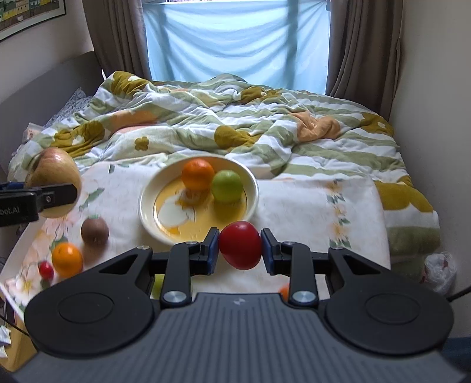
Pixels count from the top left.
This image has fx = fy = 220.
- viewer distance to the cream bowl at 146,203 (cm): 34.4
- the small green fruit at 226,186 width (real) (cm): 5.3
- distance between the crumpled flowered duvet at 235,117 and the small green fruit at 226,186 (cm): 70.0
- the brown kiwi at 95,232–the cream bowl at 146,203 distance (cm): 10.2
